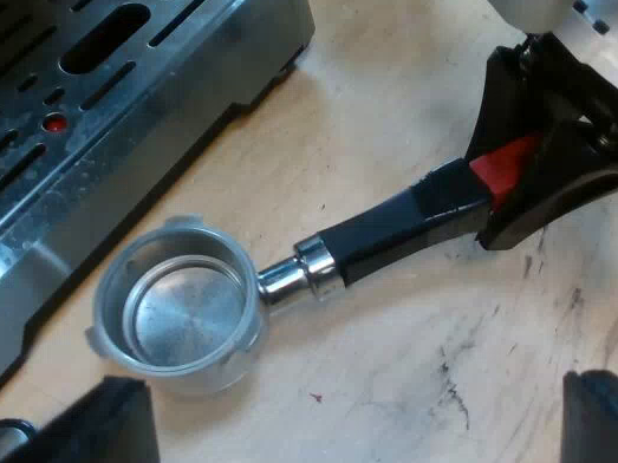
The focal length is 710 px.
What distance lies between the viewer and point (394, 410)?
1.017ft

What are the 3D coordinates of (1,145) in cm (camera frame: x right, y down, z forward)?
(-13.2, -3.7, 32.2)

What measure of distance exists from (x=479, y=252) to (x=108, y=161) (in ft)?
0.595

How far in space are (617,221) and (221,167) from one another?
8.26 inches

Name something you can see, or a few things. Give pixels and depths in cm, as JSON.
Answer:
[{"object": "wooden table", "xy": [454, 369], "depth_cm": 32.1}, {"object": "metal holder", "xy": [182, 310], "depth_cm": 31.3}]

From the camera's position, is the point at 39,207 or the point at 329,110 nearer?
the point at 39,207

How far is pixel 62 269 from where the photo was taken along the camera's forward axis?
0.313m

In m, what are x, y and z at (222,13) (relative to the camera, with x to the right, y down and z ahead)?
(-0.043, -0.109, 0.369)

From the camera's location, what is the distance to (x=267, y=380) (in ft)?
1.043

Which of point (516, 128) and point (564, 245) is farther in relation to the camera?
point (564, 245)

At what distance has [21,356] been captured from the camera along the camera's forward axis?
1.064ft

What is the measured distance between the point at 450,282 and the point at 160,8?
0.651ft

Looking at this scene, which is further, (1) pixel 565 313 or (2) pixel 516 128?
(1) pixel 565 313

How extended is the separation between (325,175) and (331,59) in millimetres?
88

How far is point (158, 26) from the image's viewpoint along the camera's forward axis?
36.3 cm

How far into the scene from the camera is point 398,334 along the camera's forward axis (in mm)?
331

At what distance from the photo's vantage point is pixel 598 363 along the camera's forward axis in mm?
323

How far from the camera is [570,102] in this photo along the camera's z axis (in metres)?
0.271
